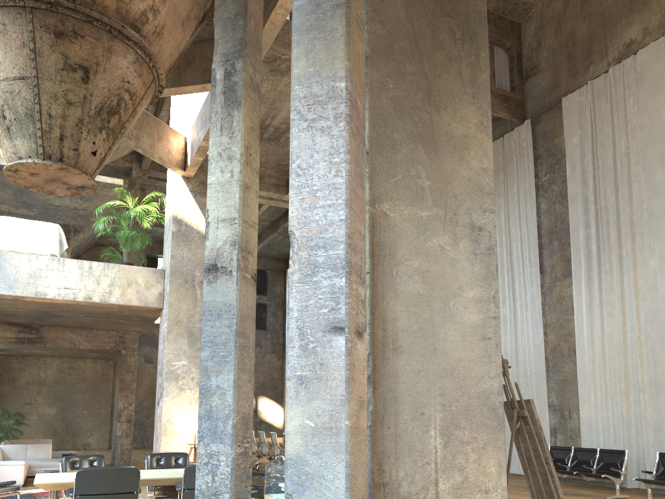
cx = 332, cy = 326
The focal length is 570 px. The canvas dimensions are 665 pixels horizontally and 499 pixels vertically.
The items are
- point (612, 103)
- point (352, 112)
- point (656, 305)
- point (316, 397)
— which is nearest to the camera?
point (316, 397)

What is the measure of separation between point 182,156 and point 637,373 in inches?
369

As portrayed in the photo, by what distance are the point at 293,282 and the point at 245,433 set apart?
1964 mm

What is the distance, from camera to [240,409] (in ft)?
14.3

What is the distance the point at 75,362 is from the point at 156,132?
681 inches

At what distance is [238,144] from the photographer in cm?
462

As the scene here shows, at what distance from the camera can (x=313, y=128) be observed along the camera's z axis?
2911 millimetres

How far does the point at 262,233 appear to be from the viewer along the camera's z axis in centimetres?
2479

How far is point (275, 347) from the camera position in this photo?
28.5 metres

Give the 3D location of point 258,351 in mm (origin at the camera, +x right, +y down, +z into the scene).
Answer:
(-3633, 1238, 28130)

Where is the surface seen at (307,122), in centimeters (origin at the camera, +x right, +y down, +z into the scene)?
(-13, -105, 293)

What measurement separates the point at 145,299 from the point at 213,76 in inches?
237

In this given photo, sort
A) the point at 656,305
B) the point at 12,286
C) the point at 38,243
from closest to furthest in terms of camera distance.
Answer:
the point at 12,286, the point at 38,243, the point at 656,305

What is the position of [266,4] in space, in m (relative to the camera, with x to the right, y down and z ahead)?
(-0.73, -3.58, 6.34)

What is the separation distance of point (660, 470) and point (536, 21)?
36.7ft

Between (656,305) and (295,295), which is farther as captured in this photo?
(656,305)

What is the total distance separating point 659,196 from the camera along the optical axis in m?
10.8

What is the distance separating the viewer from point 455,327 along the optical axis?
12.9ft

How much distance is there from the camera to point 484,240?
164 inches

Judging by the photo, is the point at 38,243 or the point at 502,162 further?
the point at 502,162

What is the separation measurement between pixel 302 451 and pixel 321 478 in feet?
0.49

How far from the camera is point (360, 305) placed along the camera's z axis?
289cm

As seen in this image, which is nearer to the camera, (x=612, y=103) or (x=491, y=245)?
(x=491, y=245)
